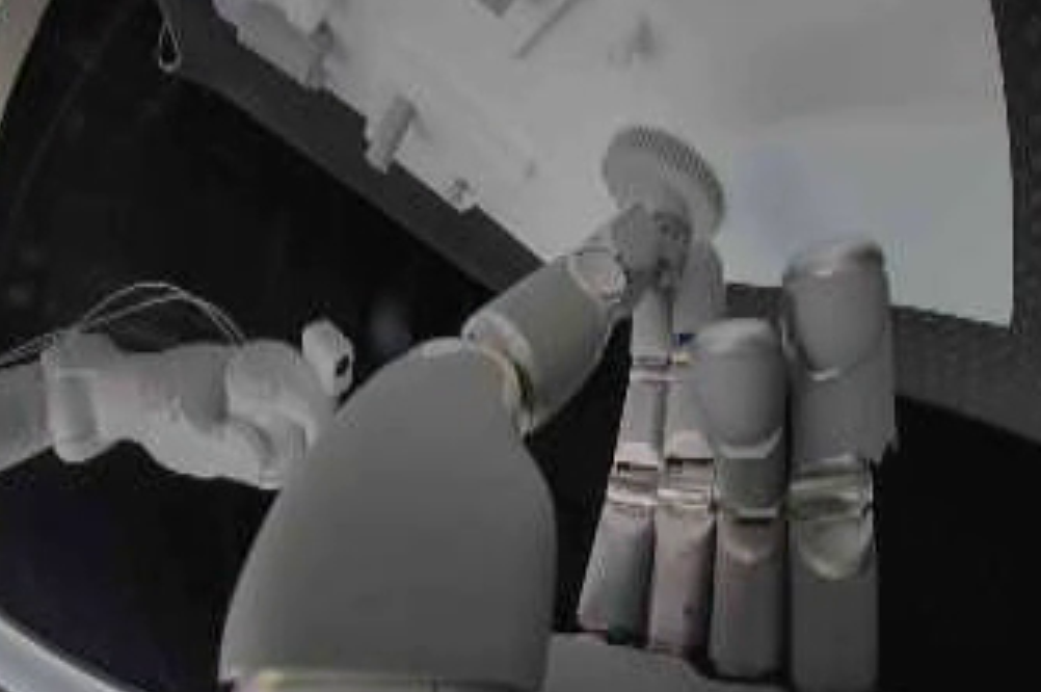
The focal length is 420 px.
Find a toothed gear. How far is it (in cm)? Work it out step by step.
Location: (643, 163)
Opposite edges: (606, 153), (721, 202)
Size in pixels = sqrt((721 - 606)^2 + (202 - 153)^2) = 125 px
Physical size ≈ 5.6 cm
Distance = focal length * physical size / size in pixels = 420 * 5.6 / 125 = 18.8 cm
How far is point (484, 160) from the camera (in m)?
0.259
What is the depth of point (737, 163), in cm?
15.4
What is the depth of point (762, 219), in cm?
17.5
